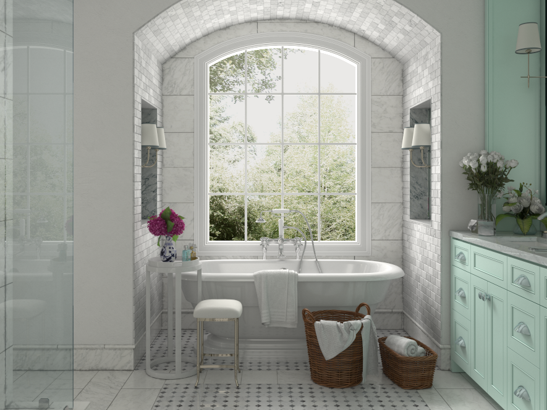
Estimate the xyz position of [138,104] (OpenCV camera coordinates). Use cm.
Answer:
(-113, -85, 453)

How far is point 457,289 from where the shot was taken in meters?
4.35

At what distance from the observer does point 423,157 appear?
5.39 m

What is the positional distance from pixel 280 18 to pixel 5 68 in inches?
145

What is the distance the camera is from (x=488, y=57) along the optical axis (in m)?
4.38

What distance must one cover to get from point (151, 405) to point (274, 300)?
1271mm

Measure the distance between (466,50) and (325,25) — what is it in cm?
167

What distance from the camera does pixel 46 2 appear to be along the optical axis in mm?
2786

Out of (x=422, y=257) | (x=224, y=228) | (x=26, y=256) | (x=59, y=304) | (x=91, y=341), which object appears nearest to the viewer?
(x=26, y=256)

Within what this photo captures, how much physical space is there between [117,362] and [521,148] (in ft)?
12.1

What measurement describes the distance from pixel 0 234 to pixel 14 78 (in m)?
0.71

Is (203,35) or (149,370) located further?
(203,35)

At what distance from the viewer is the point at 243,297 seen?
468 cm

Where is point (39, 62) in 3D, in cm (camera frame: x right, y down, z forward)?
(-118, -72, 272)

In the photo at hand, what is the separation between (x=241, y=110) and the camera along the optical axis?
10.7m

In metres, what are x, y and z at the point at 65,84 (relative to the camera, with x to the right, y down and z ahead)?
(-1.19, -0.69, 3.08)

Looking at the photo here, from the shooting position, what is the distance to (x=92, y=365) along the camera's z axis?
177 inches

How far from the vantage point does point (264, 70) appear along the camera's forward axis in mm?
10653

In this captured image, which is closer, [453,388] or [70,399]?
[70,399]

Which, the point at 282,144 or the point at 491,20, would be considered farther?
the point at 282,144

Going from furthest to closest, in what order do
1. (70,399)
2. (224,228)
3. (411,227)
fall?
(224,228), (411,227), (70,399)

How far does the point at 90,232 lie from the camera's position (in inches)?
175

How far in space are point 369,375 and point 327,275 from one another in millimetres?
840
